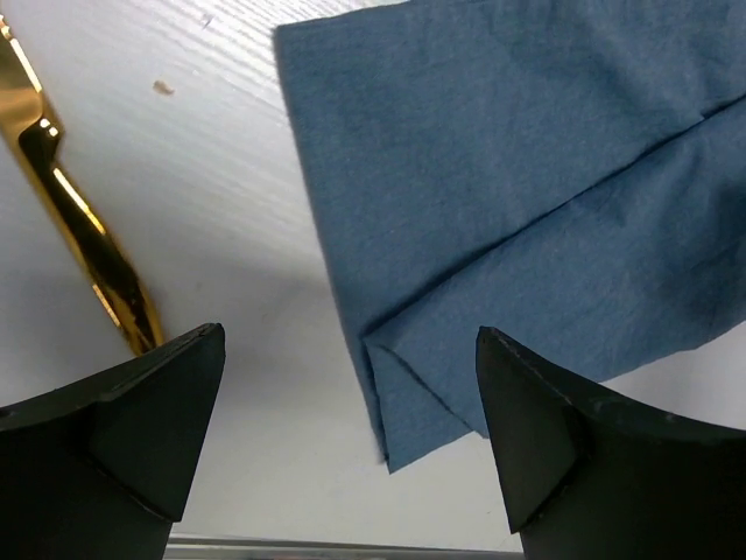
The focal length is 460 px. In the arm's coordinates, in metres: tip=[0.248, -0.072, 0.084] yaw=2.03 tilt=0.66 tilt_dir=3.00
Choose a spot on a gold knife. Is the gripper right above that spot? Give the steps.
Gold knife: pixel (32, 128)
Where the gripper would land: (291, 270)
Offset right in the image ≈ -0.089 m
Offset up in the image ≈ 0.064 m
Image right, in the arm's axes = (cos(yaw), sin(yaw)) = (cos(2.03), sin(2.03)) = (-0.443, 0.896)
Image up, in the arm's axes = (-sin(yaw), cos(yaw)) = (-0.896, -0.443)
Move = offset right × image right + offset up × image up = -0.089 × (-0.443, 0.896) + 0.064 × (-0.896, -0.443) = (-0.018, -0.108) m
New position = tip + move = (0.248, -0.072) + (-0.018, -0.108) = (0.230, -0.180) m
Distance to move = √((-0.018)² + (-0.108)²) = 0.109 m
Lined up (within 0.02 m)? 0.109 ≥ 0.02, so no
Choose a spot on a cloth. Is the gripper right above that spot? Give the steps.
Cloth: pixel (525, 166)
Where the gripper would land: (291, 270)
Offset right in the image ≈ 0.125 m
Offset up in the image ≈ 0.042 m
Image right, in the arm's axes = (cos(yaw), sin(yaw)) = (cos(2.03), sin(2.03)) = (-0.443, 0.896)
Image up, in the arm's axes = (-sin(yaw), cos(yaw)) = (-0.896, -0.443)
Move = offset right × image right + offset up × image up = 0.125 × (-0.443, 0.896) + 0.042 × (-0.896, -0.443) = (-0.093, 0.093) m
New position = tip + move = (0.248, -0.072) + (-0.093, 0.093) = (0.155, 0.021) m
Distance to move = √((-0.093)² + 0.093²) = 0.132 m
Lined up (within 0.02 m)? 0.132 ≥ 0.02, so no
